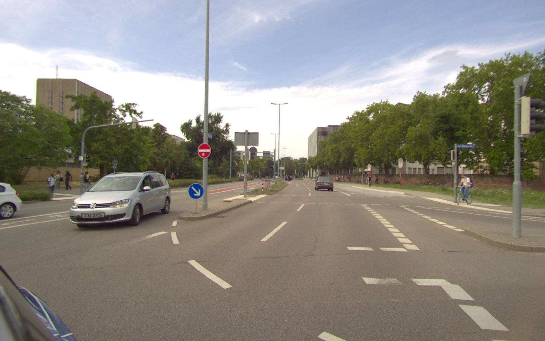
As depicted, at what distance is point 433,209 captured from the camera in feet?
43.0

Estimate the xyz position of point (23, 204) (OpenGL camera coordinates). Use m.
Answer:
(-9.74, -1.33, -11.26)

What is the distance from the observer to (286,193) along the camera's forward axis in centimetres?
2460

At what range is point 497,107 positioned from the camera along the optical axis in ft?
128

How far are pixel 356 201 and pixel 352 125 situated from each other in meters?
58.7

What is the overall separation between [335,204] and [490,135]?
46626mm

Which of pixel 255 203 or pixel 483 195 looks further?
pixel 483 195

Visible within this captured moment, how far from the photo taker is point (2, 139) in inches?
868

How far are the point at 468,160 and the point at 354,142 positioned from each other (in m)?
28.9

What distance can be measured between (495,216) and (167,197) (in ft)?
44.3

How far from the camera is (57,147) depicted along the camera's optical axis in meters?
23.5

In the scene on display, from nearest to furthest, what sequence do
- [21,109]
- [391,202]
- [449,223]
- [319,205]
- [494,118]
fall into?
1. [449,223]
2. [319,205]
3. [391,202]
4. [21,109]
5. [494,118]

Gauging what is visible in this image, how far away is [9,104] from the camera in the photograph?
2285cm

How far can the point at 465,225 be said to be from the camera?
8.65 meters

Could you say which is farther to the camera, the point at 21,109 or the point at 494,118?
the point at 494,118

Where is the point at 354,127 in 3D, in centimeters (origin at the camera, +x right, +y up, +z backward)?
(2177, 1026, -7135)

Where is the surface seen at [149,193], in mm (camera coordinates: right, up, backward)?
(-4211, -842, -10024)

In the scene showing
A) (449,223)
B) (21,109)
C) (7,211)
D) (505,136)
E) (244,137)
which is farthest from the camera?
(505,136)

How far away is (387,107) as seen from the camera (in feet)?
211

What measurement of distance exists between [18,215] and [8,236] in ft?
18.4

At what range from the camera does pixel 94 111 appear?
1441 inches

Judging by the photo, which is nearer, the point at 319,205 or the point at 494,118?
the point at 319,205

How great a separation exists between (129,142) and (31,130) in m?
15.2
